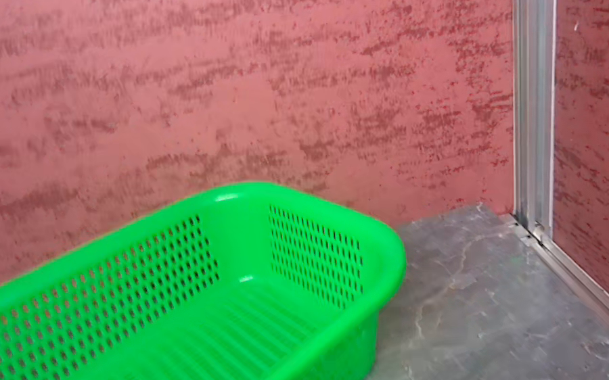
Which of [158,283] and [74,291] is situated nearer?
[74,291]

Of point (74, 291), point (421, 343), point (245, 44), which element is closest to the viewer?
point (421, 343)

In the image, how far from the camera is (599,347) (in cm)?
32.3

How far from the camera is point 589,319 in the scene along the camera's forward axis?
34.7 centimetres

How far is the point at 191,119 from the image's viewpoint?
18.77 inches

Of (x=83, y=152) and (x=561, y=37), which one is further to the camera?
(x=83, y=152)

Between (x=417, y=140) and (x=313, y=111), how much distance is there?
0.121m

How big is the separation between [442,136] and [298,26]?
0.194 metres

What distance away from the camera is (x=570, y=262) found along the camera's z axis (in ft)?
1.613

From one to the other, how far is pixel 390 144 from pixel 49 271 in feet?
1.105

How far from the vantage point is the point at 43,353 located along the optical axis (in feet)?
1.363

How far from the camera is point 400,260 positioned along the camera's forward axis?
31.4cm

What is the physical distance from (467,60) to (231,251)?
0.317 meters

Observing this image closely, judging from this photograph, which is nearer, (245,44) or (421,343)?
(421,343)

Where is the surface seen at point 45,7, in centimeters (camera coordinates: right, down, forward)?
(-22.0, -14.9, 43.2)

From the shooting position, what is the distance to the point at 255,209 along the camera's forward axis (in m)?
0.480

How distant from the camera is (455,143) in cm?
50.7

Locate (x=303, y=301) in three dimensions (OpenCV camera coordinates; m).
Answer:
(0.002, 0.100, 0.446)

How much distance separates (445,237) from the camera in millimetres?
494

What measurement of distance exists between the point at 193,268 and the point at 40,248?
167 mm

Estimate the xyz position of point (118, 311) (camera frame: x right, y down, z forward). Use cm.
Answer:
(-16.3, 10.2, 44.2)

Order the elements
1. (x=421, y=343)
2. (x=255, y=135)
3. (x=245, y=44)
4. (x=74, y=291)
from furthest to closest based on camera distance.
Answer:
(x=255, y=135), (x=245, y=44), (x=74, y=291), (x=421, y=343)

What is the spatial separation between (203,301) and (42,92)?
0.770 ft
